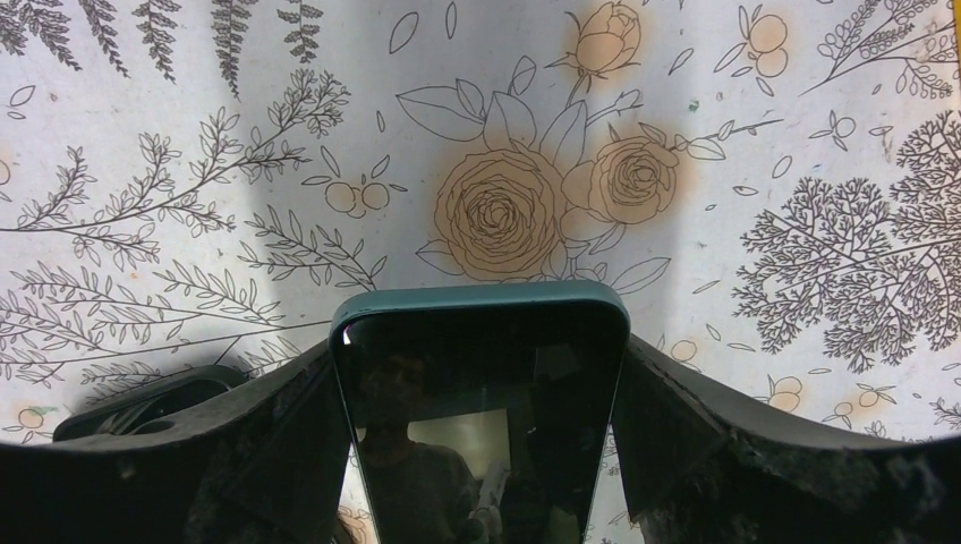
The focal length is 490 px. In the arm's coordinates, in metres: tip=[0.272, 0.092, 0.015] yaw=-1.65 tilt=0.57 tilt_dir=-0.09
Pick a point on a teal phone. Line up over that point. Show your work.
Teal phone: pixel (478, 365)
Going straight down, the gripper lands at: (482, 337)
Offset right in the picture ≈ -0.001 m
Offset up in the picture ≈ 0.008 m, ignoring height (the point only appears below the landing spot because of the viewpoint)
Picture right, in the arm's axes = (cos(yaw), sin(yaw)) = (cos(-1.65), sin(-1.65)) = (-0.079, -0.997)
Picture up, in the arm's axes = (-sin(yaw), cos(yaw)) = (0.997, -0.079)
Move = offset right × picture right + offset up × picture up = -0.001 × (-0.079, -0.997) + 0.008 × (0.997, -0.079) = (0.008, 0.000) m
Target = tip + move = (0.272, 0.092) + (0.008, 0.000) = (0.280, 0.092) m
Distance to move = √(0.008² + 0.000²) = 0.008 m
Already lined up (within 0.02 m)? 0.008 < 0.02, so yes
